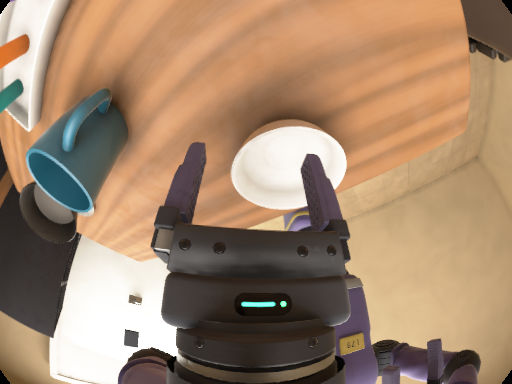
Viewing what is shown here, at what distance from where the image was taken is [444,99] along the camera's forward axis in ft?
0.397

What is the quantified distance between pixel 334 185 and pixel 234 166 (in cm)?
10.4

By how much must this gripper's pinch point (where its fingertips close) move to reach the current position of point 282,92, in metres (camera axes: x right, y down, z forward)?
(0.024, -0.063, 0.020)

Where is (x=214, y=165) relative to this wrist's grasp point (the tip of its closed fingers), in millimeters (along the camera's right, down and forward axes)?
(-49, -7, 91)

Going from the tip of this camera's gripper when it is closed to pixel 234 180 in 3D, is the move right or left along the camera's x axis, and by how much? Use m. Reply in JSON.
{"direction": "left", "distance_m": 0.020}

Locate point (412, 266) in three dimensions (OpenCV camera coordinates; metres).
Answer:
(1.538, 0.732, 1.289)

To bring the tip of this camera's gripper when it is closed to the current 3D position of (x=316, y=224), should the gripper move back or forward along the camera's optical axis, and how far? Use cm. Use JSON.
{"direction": "back", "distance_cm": 2.8}

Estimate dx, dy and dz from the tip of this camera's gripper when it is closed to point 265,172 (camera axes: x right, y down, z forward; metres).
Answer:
(0.011, 0.003, 0.084)

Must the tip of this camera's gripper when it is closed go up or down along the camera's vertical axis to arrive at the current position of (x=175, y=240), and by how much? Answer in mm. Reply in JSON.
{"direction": "down", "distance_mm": 43}

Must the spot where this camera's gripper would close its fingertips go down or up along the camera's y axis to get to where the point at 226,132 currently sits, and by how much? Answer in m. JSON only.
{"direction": "up", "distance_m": 0.035}

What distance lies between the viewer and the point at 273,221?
6.714 feet

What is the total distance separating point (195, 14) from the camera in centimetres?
9.0

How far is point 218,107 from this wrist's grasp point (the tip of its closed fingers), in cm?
7.1

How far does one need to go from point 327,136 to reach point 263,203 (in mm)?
105

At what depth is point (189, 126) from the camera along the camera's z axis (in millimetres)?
175

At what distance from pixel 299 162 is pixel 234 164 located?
3.25 inches

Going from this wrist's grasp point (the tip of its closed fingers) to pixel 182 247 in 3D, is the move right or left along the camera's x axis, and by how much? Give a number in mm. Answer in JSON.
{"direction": "left", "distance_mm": 26}

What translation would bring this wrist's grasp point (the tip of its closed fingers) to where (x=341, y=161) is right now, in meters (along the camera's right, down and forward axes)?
(0.079, -0.003, 0.031)

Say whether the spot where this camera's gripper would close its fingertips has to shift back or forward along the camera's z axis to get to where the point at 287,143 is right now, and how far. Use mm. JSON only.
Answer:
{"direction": "forward", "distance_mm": 57}

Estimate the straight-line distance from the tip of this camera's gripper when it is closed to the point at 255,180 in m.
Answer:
0.083
